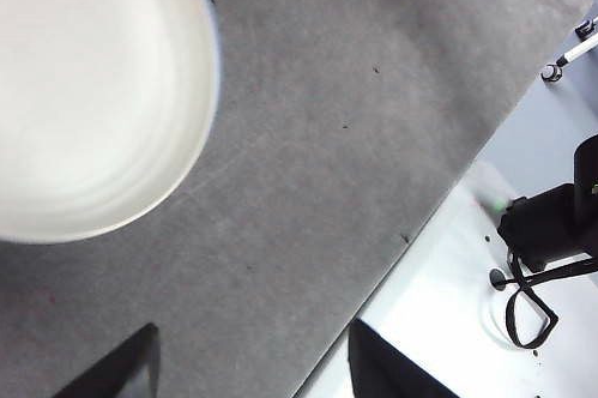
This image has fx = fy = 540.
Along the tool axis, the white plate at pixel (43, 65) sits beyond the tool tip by 185 millimetres.
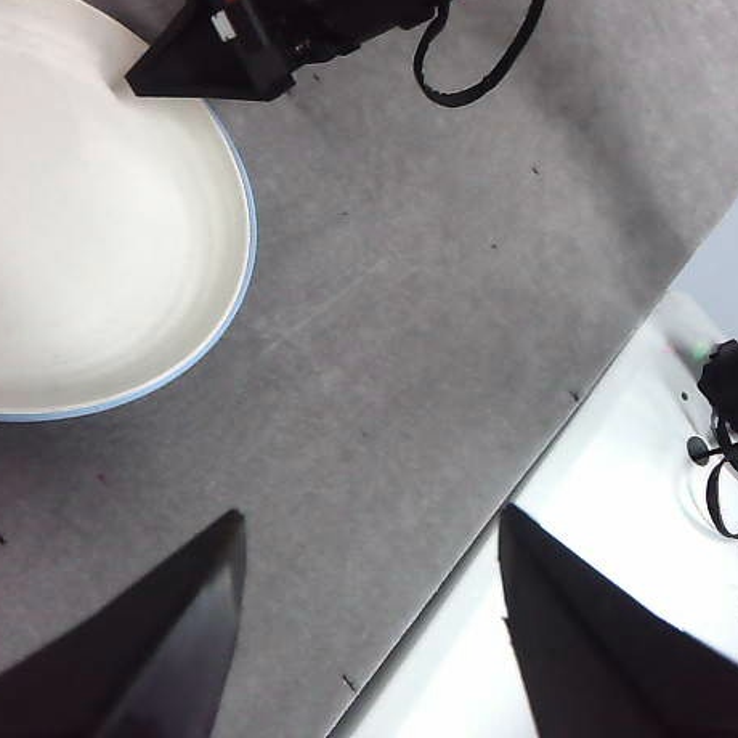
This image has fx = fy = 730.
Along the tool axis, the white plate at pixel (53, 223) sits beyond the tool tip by 203 millimetres.
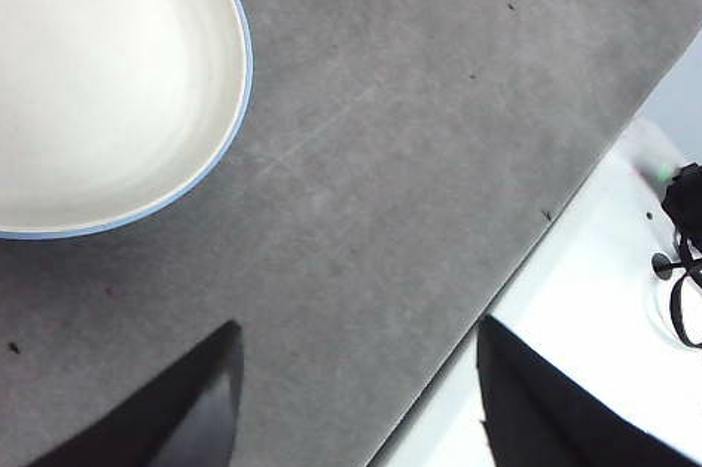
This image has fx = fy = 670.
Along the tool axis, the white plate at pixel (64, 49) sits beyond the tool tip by 217 millimetres.
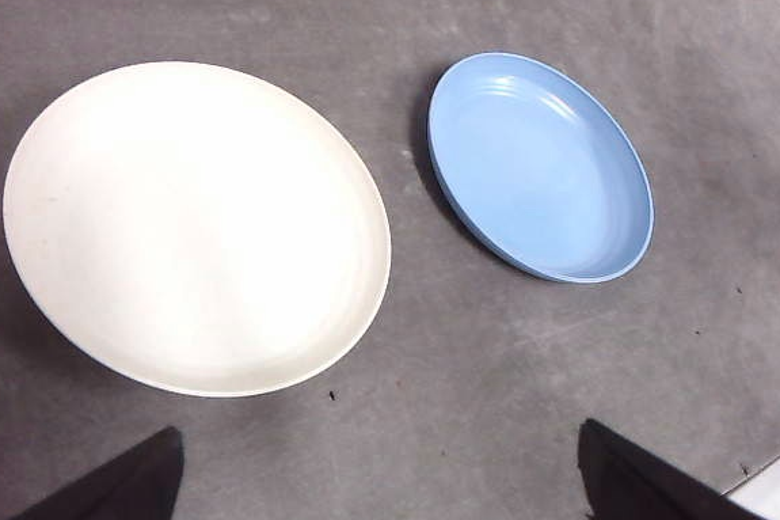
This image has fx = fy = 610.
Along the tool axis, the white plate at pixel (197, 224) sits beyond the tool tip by 234 millimetres.
